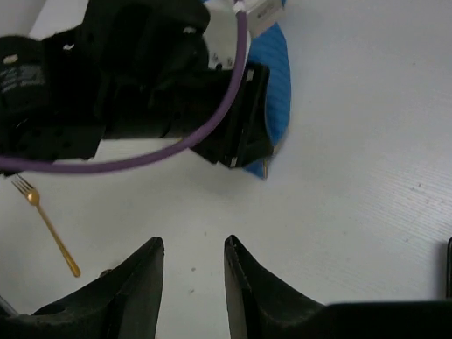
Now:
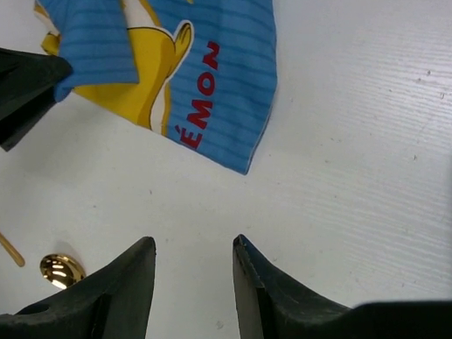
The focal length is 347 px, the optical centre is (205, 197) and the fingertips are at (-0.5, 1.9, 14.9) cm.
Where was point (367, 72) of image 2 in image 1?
[379, 177]
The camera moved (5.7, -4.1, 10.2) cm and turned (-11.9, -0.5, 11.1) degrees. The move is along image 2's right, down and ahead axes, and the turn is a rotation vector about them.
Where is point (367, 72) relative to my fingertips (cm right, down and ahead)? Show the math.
Same point in image 1: (379, 177)
Lens distortion: small
With the camera's turn undone = (379, 177) rotated by (11.9, 0.5, -11.1) degrees = (376, 67)
Disparity in x = 376 - 367 = 9 px, too small to triangulate
Estimated depth ≈ 25.1 cm
Right of the camera ≈ 11.9 cm
Down from the camera ≈ -9.2 cm
Offset = (right, down, depth) - fingertips = (11.9, -9.2, 25.1) - (-0.5, 1.9, 14.9) = (12.4, -11.1, 10.2) cm
Between the fingers? no
